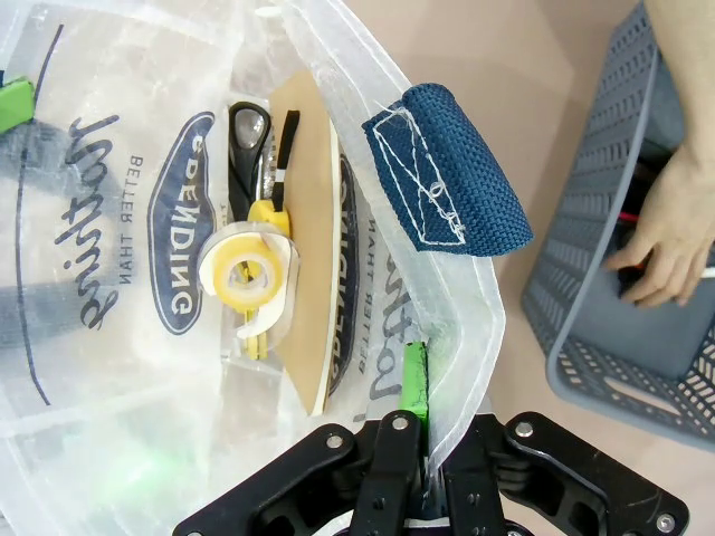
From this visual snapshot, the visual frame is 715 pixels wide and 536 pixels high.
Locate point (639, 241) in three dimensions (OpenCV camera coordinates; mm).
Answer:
(195, -26, 227)

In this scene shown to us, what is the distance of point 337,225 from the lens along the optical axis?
0.166m

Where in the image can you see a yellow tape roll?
(251, 269)

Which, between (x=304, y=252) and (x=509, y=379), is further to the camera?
(x=509, y=379)

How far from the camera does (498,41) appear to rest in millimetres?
301

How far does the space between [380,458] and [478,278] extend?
0.174ft

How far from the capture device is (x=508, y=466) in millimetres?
92

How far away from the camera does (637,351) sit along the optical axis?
11.72 inches

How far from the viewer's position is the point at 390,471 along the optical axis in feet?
0.280

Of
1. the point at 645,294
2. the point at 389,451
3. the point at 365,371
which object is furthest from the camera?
the point at 645,294

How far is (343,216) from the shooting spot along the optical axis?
0.166 meters

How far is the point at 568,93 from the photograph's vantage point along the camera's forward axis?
0.966ft

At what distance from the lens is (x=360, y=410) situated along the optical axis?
0.529ft

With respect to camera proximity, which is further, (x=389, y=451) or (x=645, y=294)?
(x=645, y=294)

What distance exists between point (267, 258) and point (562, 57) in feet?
1.016

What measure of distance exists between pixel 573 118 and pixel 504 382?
0.238 meters

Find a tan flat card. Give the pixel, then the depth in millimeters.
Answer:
(307,257), 192 millimeters

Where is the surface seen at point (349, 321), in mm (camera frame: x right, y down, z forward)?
(-1, 17, 173)

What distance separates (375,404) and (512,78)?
29.9 cm
